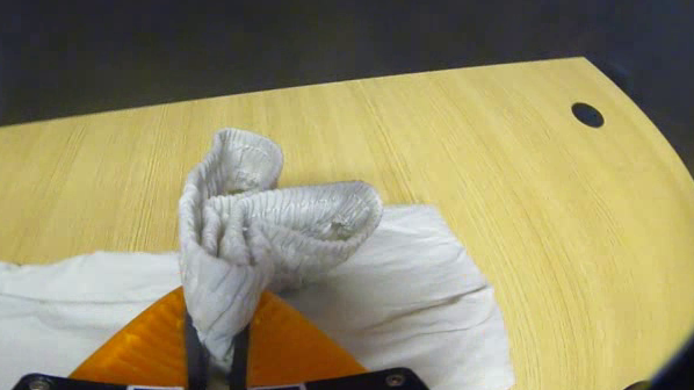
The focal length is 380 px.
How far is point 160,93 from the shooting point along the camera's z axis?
359 mm

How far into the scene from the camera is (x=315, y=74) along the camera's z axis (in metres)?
0.395

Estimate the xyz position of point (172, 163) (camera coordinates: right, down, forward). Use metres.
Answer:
(-0.159, -0.031, 0.312)

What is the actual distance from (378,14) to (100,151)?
0.338 meters

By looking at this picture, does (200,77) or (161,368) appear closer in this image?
(161,368)

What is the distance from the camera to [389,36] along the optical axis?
1.233ft

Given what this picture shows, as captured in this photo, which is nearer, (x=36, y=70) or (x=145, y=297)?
(x=145, y=297)

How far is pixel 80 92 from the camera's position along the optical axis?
32.7 centimetres

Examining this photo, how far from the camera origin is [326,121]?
358 millimetres

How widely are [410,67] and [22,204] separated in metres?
0.462

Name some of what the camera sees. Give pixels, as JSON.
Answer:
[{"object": "bunched waist", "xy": [264, 221]}]

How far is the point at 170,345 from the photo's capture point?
0.087 m

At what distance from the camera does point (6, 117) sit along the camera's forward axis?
321 mm

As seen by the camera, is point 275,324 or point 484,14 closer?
point 275,324

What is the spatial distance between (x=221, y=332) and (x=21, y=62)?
1.371ft

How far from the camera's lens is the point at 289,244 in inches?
6.65

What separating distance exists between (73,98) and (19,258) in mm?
232

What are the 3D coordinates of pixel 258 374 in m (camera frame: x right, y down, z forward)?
(-0.017, 0.051, 0.082)
